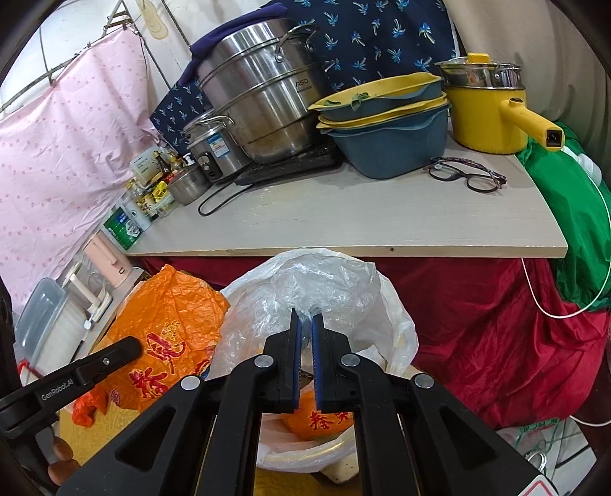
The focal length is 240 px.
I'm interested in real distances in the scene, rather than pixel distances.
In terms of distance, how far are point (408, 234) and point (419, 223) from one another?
0.023 meters

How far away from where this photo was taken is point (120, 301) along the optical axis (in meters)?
0.657

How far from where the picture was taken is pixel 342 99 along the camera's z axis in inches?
15.78

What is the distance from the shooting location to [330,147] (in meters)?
0.431

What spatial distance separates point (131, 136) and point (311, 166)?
1.151 metres

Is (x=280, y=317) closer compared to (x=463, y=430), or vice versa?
(x=463, y=430)

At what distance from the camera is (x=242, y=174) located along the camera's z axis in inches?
22.44

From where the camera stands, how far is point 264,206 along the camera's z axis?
0.462 metres

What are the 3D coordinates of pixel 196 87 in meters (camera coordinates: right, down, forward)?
(-0.477, -0.730, 0.745)

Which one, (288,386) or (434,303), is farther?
(434,303)

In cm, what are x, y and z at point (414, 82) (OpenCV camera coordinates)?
(19.9, -32.4, 31.9)

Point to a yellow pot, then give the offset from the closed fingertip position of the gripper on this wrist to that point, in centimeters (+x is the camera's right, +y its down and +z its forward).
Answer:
[485, 111], offset (28.0, -26.6, 10.9)

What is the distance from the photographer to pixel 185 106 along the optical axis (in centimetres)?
84.9

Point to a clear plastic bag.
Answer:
(320, 286)

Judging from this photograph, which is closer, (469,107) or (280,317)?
(280,317)

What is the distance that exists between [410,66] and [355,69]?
0.228m

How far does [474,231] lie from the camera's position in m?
0.206

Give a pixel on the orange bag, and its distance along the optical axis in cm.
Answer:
(167,324), 16.3 cm

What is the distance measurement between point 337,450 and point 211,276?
602 millimetres

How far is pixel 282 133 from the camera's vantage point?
0.443 metres
